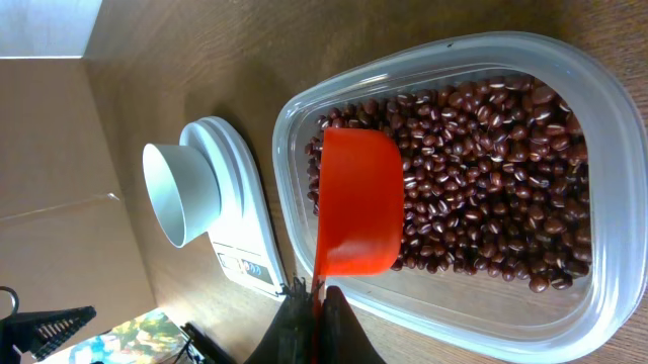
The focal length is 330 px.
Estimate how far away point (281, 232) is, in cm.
36.3
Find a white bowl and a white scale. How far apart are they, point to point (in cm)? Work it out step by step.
White bowl: pixel (178, 175), depth ≈ 32.4 cm
White scale: pixel (239, 232), depth ≈ 38.3 cm
Gap in the image plane ≈ 8.0 cm
Depth gap = 38.3 - 32.4 = 5.9 cm
Distance = sqrt(gap in the image plane^2 + depth gap^2) = sqrt(8.0^2 + 5.9^2) = 9.9 cm
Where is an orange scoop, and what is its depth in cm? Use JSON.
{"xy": [360, 171], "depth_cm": 11.7}
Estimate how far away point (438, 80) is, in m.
0.128
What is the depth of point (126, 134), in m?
0.792
